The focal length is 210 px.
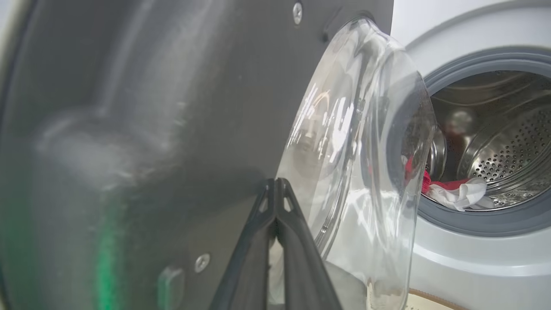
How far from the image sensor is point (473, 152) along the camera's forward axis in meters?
0.574

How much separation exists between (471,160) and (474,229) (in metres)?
0.304

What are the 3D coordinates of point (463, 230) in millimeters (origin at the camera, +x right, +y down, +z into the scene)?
(367, 156, 387)

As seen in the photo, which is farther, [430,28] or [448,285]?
[448,285]

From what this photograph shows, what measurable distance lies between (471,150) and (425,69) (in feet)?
1.407

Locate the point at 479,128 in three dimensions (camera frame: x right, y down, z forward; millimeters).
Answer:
(574, -61, 557)

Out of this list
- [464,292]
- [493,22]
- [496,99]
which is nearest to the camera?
[493,22]

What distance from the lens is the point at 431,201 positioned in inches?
17.33

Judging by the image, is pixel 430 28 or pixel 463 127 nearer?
pixel 430 28

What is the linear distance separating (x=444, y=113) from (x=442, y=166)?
0.518 ft

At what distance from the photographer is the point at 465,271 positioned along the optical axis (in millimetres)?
389

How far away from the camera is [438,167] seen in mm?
612

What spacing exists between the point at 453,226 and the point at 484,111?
0.366 meters

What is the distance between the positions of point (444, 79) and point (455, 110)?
0.345 m

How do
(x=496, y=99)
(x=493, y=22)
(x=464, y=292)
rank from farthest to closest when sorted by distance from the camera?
(x=496, y=99), (x=464, y=292), (x=493, y=22)

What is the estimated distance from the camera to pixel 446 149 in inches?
23.79

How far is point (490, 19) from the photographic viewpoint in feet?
0.847

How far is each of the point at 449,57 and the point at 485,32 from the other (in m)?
0.050

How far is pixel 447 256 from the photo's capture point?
0.416 meters

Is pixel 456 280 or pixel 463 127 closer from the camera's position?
pixel 456 280

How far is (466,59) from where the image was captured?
0.298 m

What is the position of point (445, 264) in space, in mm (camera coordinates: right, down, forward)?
(351, 234, 409)

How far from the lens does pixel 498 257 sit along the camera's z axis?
36.3cm
